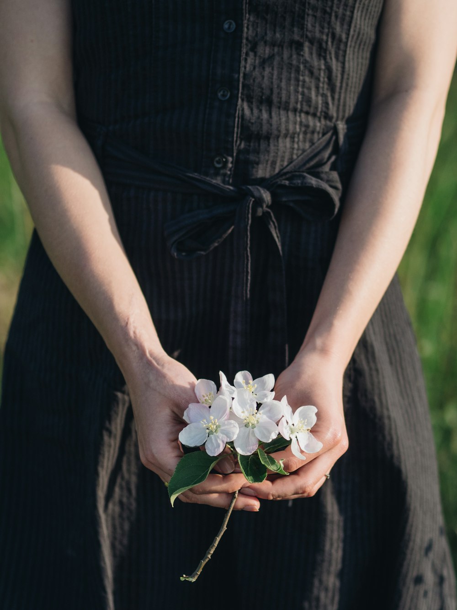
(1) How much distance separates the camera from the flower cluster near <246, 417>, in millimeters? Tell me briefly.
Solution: About 674 millimeters from the camera.
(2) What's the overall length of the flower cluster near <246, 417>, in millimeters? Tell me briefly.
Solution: around 101 millimeters
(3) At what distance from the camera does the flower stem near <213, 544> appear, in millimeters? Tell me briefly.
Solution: Estimated at 693 millimeters.
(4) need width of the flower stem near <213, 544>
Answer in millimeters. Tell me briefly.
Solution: Something like 5 millimeters.
